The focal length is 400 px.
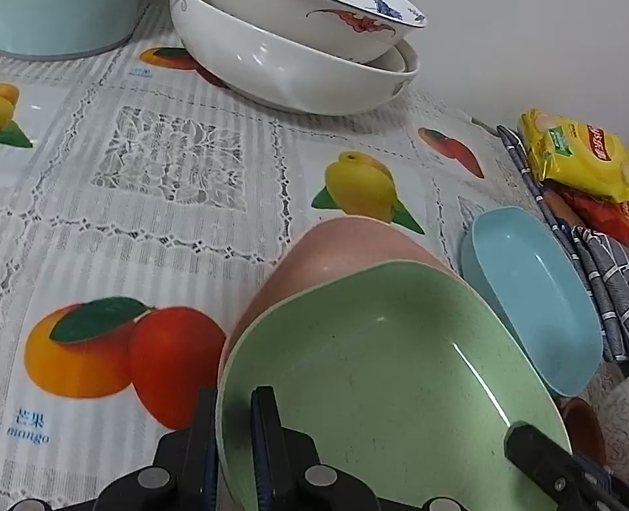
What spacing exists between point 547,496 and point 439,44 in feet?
1.465

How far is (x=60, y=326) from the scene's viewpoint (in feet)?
0.433

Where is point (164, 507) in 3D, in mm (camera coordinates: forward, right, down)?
(64, -27, 49)

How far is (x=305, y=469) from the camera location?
8.0 centimetres

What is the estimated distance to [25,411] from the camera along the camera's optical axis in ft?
0.356

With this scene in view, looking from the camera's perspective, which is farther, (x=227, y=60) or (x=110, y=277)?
(x=227, y=60)

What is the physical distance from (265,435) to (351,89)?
8.34 inches

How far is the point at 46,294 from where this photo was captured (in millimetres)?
136

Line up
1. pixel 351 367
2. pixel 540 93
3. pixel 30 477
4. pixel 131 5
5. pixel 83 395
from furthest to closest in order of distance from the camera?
pixel 540 93, pixel 131 5, pixel 351 367, pixel 83 395, pixel 30 477

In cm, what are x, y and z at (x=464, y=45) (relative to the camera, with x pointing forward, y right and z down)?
(41.5, 18.9, -25.0)

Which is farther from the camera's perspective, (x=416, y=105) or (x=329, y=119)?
(x=416, y=105)

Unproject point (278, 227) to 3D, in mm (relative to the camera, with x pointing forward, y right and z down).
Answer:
(209, -18, -15)

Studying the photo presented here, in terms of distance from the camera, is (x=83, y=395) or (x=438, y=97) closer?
(x=83, y=395)

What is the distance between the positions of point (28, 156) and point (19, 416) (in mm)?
135

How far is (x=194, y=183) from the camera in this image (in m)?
0.203

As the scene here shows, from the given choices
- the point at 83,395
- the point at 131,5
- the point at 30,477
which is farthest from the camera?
the point at 131,5

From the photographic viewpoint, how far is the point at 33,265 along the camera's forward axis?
139mm

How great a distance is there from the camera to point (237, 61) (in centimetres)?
22.2

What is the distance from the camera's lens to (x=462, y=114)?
1.526ft

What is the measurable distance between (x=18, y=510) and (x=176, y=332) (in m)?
0.106

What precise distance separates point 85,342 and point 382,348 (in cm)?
11.8

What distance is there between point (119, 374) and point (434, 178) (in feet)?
0.878

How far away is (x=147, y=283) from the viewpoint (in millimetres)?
160
